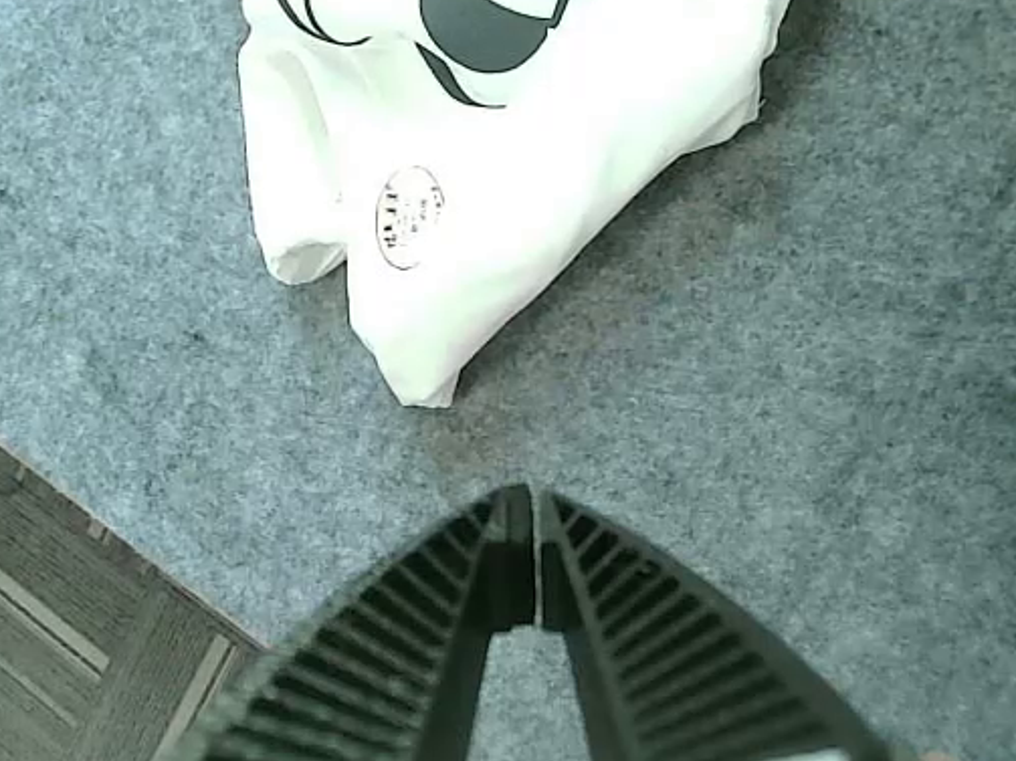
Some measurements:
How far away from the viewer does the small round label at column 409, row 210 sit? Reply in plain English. The distance between the lens and the small round label at column 409, row 210 is 0.22 meters.
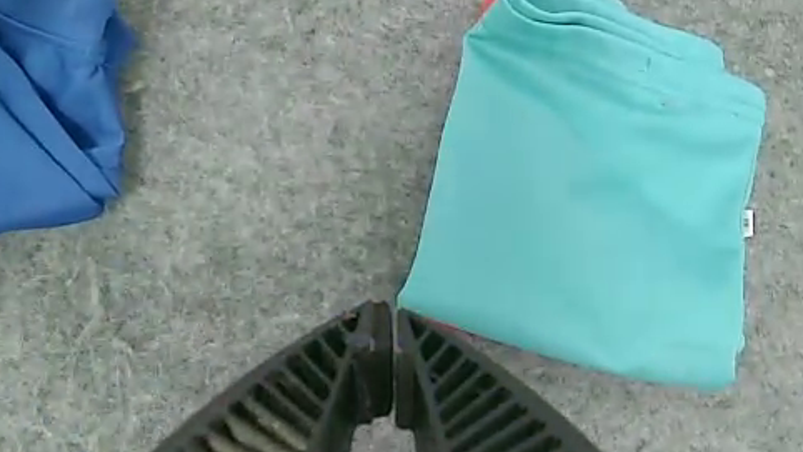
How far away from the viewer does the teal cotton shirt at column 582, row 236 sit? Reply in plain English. The distance between the lens and the teal cotton shirt at column 582, row 236 is 0.32 meters.
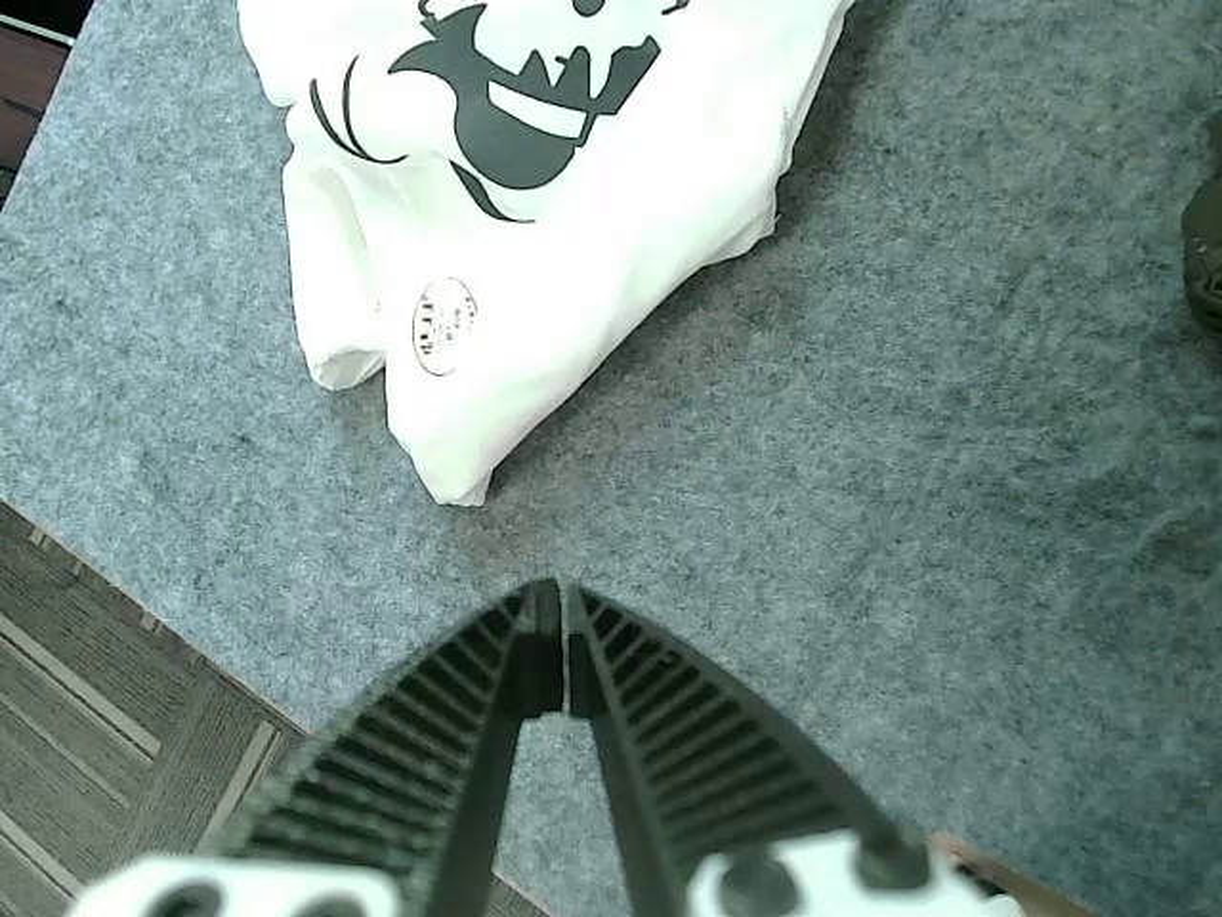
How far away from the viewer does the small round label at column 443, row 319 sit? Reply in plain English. The distance between the lens and the small round label at column 443, row 319 is 0.23 meters.
